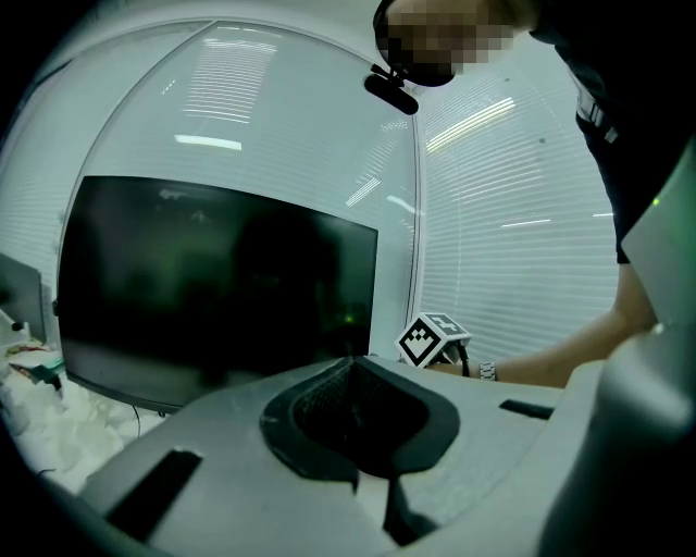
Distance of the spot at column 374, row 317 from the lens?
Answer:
The spot at column 374, row 317 sits about 0.562 m away.
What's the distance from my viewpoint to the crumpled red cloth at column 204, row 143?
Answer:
I can't find the crumpled red cloth in this picture.
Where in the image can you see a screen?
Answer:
column 219, row 283
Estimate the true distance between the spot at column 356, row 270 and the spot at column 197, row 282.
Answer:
They're about 0.263 m apart.
